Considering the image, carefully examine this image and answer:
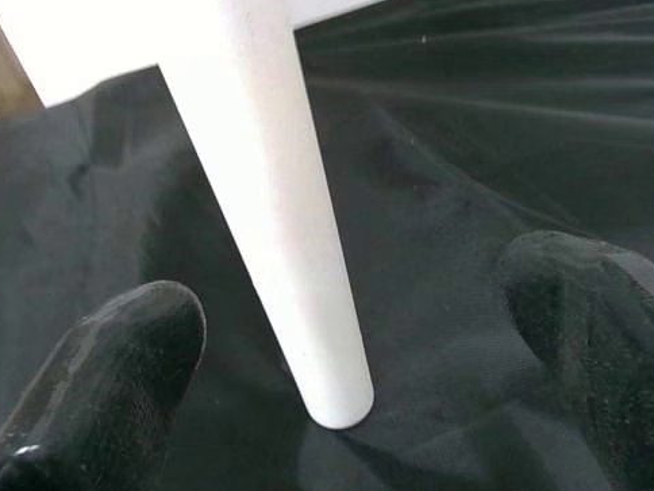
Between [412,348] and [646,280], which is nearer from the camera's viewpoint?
[646,280]

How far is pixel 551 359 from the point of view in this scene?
0.090 meters

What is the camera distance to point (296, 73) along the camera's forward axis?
11.9 centimetres

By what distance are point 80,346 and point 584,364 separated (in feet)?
0.231

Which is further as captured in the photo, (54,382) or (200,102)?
(200,102)

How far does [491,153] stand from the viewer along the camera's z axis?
0.306 metres

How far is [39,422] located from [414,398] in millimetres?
145

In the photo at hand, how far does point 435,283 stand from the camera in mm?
225

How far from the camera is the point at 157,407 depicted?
0.265 ft

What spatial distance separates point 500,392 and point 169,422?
0.419ft

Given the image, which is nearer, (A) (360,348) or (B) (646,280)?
(B) (646,280)

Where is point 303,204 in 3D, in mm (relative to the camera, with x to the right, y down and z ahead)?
(-6, -10, 132)

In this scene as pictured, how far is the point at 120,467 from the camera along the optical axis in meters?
0.067

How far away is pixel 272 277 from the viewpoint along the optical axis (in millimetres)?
143

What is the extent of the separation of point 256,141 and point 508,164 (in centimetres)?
21.0

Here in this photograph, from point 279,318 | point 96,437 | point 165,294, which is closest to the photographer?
point 96,437

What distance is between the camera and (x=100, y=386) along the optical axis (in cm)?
6.5

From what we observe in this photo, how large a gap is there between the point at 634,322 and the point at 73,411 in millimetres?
69

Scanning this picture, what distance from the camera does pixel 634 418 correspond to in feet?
0.223

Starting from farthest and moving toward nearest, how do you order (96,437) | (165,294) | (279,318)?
(279,318), (165,294), (96,437)

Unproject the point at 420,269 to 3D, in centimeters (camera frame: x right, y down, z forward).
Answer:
(4.0, 1.1, 23.4)

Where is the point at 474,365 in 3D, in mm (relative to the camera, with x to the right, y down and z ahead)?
(52, 42, 191)

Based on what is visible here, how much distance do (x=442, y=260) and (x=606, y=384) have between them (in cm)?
16.4
